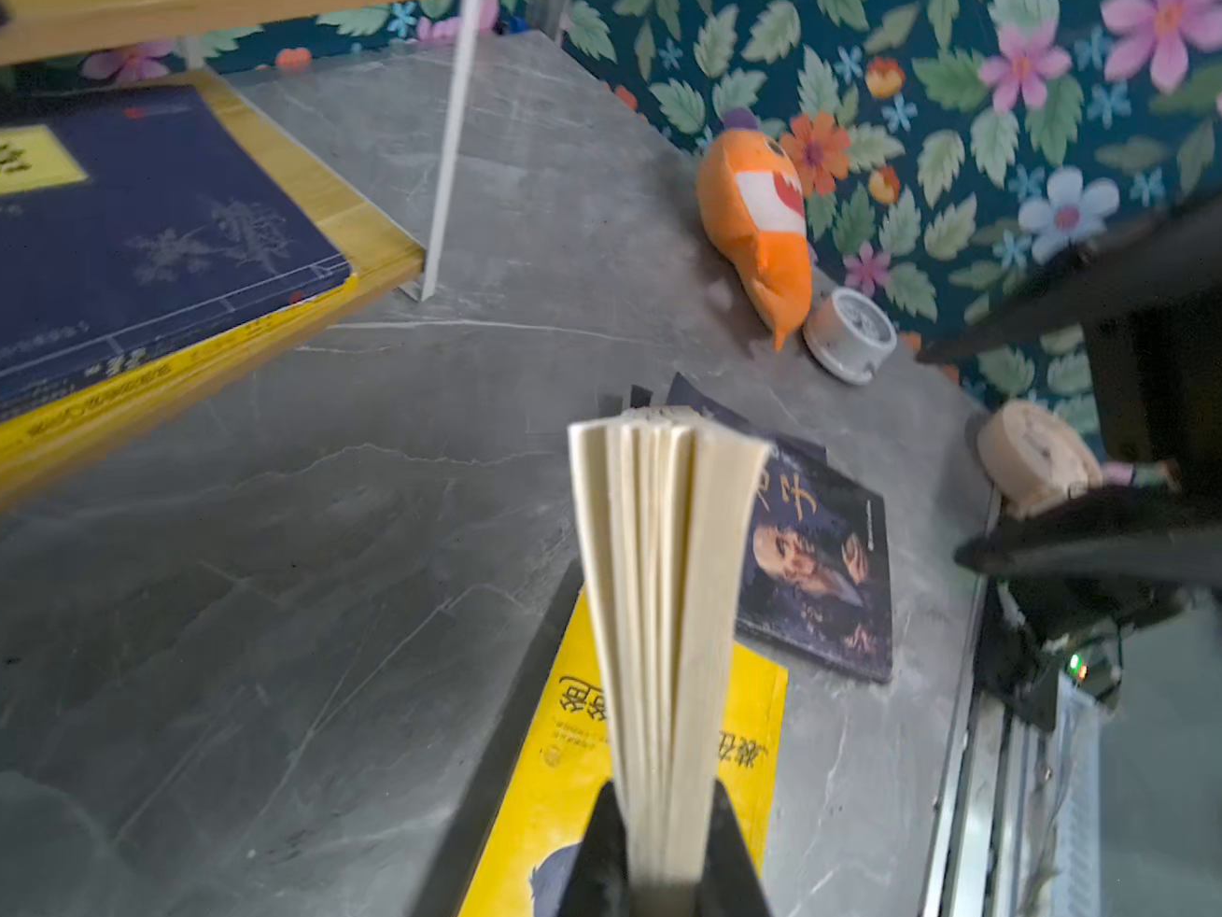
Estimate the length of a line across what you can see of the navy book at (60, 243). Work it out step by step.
Real span ≈ 13.2 cm
Edge pixels: (9, 114), (113, 374)
Span in pixels = sqrt((113 - 9)^2 + (374 - 114)^2) = 280 px
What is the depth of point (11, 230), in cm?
26.8
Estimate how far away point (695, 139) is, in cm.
79.8
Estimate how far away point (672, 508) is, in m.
0.066
